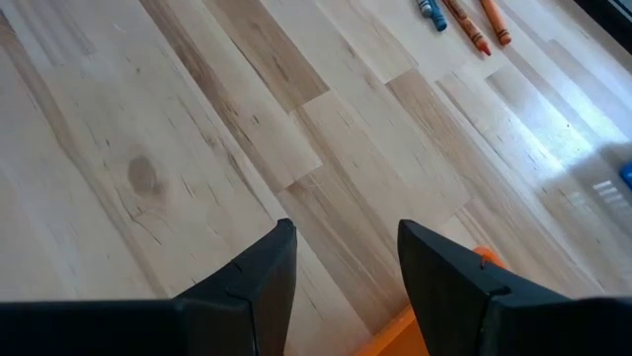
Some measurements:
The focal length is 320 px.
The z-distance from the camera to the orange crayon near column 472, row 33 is 30.9 centimeters.
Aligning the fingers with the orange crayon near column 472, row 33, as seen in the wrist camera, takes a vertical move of 7.8 centimeters up.
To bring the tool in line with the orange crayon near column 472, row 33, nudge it right.
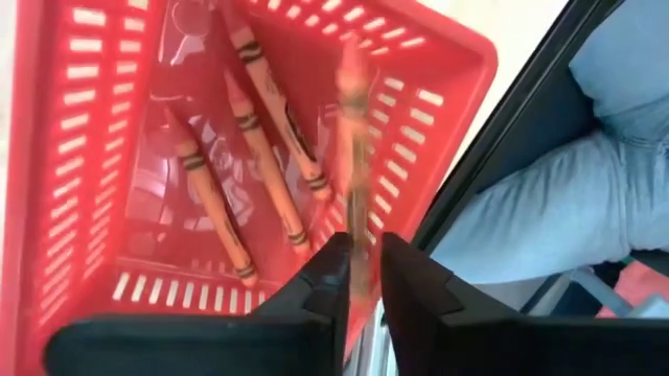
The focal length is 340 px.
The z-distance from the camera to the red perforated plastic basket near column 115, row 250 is 15.1 centimeters.
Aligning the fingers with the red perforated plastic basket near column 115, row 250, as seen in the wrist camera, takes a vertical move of 2.1 centimeters down.
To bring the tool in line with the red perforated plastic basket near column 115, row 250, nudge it left.
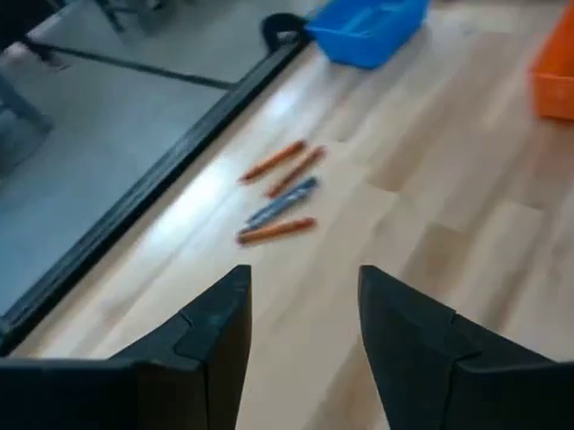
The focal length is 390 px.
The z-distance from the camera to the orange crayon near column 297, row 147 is 48.1 centimeters.
